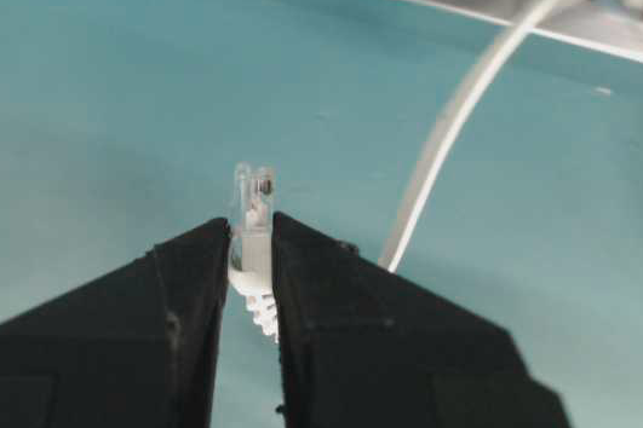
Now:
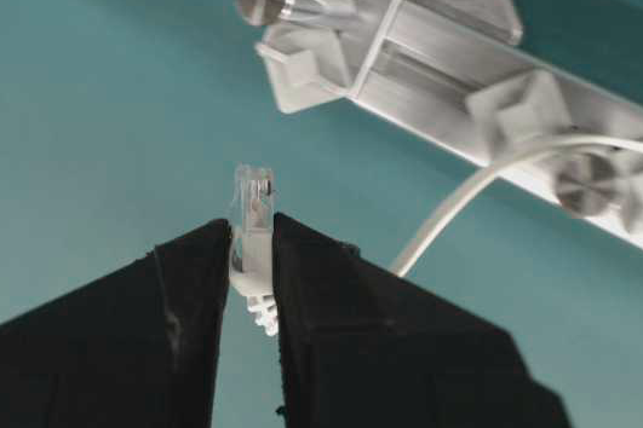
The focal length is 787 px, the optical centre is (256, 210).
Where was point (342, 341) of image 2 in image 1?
on the gripper
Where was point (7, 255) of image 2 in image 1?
out of view
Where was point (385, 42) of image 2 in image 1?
out of view
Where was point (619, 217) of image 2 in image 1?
out of view
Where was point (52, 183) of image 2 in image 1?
out of view
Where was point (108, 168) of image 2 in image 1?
out of view
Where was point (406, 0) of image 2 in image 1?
out of view
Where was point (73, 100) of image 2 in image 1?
out of view
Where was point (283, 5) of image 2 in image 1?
out of view
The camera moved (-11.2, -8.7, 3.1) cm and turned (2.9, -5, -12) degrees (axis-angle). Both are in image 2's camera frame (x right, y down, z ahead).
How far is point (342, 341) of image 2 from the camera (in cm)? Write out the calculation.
Match in image 1: it moves with the camera, so can't triangulate
Estimated depth: about 8.6 cm
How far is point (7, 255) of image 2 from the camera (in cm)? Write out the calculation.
Match in image 1: out of view, so can't triangulate
Estimated depth: about 30.6 cm
